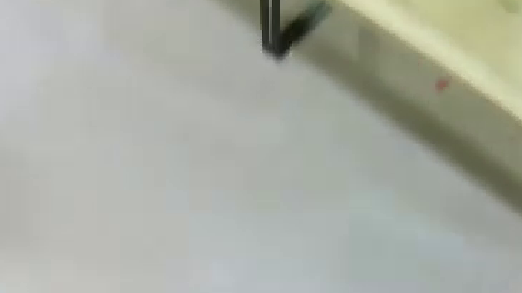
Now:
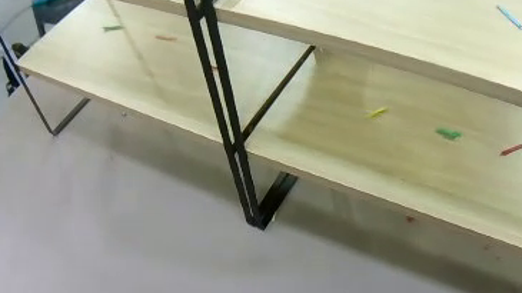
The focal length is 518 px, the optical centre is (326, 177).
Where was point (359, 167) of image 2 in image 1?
[404, 13]
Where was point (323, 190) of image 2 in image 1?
[352, 35]
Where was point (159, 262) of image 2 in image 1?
[158, 73]
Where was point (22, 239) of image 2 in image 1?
[17, 29]
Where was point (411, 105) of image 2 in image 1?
out of view
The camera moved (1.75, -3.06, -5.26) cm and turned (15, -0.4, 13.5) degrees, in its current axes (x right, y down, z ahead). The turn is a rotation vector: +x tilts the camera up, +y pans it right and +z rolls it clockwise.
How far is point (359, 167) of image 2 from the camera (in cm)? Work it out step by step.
In image 1: (404, 13)
Lens distortion: too large to triangulate
Depth by eye: about 52.7 cm
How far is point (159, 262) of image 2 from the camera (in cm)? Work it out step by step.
In image 1: (158, 73)
Lens distortion: too large to triangulate
Depth by eye: about 64.7 cm
